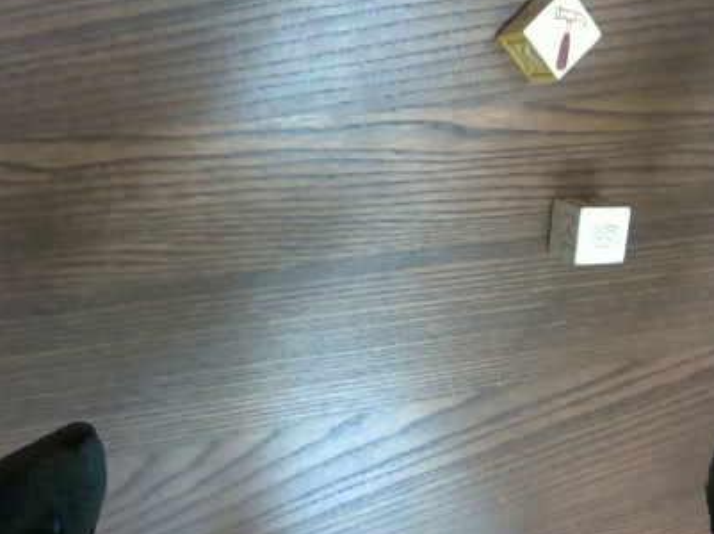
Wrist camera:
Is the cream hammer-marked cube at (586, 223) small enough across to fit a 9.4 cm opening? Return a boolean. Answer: true
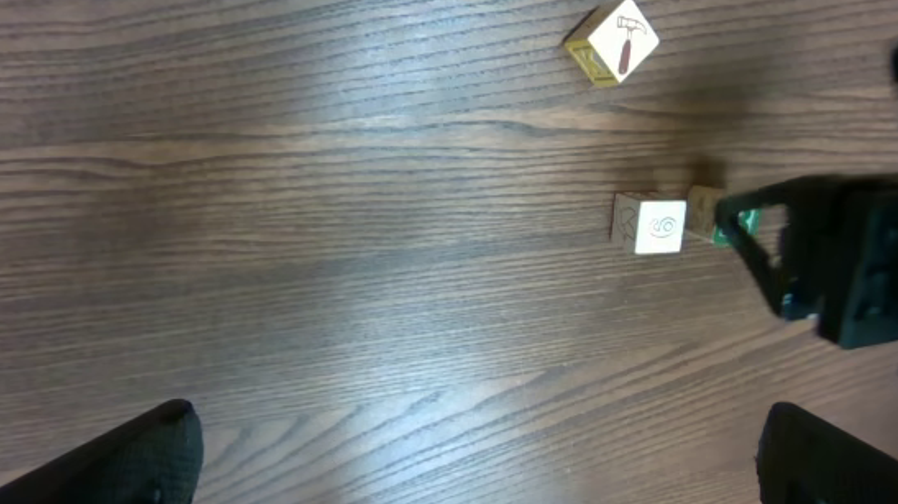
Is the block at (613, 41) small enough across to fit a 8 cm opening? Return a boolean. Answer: true
